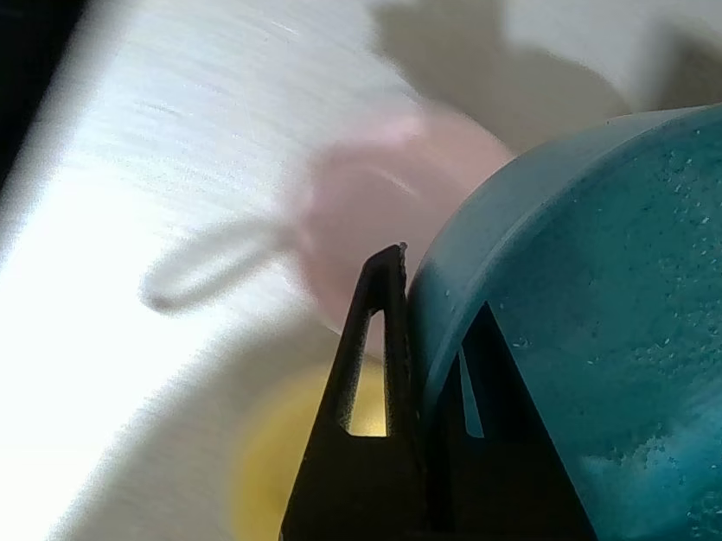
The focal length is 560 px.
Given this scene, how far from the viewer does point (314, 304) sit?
0.31 meters

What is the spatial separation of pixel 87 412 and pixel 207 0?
0.24 m

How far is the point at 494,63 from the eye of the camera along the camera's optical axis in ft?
1.08

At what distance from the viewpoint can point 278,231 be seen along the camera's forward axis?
31.6 cm

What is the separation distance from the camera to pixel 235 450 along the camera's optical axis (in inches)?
12.09

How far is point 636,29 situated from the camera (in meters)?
0.34

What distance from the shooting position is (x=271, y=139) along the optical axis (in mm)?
318

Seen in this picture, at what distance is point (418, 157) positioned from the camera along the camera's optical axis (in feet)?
1.06

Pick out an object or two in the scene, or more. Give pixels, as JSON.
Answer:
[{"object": "light blue bowl", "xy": [707, 319]}]

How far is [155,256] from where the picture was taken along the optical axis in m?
0.31

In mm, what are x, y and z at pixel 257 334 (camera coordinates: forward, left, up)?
(312, 58, -36)

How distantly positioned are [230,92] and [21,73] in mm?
114

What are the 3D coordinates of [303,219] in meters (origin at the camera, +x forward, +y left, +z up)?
(0.317, 0.032, 0.028)

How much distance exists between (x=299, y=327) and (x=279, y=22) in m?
0.17

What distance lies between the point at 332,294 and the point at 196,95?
135 mm
